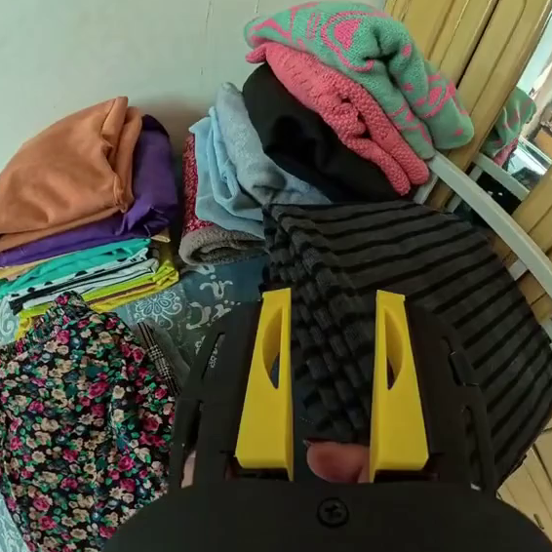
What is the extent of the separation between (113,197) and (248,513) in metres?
0.405

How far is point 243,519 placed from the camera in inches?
1.60

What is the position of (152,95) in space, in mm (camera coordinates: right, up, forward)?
(-297, 408, 531)

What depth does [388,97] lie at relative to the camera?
9.99 inches

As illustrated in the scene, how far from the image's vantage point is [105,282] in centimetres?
42.2

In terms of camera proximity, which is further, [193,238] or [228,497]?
[193,238]

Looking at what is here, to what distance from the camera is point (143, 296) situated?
0.458 m

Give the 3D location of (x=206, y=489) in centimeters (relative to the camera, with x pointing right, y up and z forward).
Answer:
(-1.7, -4.4, 4.7)

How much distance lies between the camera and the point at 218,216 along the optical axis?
37.3cm

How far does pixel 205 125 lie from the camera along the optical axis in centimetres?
48.2

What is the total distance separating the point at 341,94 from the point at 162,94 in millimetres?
490

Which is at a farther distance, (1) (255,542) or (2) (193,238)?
(2) (193,238)

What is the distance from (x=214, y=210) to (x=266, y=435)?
1.140 feet

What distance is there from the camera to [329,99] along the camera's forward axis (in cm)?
26.0

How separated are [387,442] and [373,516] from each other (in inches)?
0.84

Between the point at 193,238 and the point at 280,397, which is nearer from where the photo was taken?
the point at 280,397

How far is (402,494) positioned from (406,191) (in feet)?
1.294

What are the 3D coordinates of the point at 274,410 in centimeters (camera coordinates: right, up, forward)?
(-0.1, -3.6, 6.8)

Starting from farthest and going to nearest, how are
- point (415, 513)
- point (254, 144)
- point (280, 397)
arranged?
point (254, 144), point (280, 397), point (415, 513)

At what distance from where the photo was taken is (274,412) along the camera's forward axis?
6.8 cm

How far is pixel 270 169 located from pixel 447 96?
240 millimetres

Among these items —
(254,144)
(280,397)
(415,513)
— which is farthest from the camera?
(254,144)

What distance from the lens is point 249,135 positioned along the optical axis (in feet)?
1.170
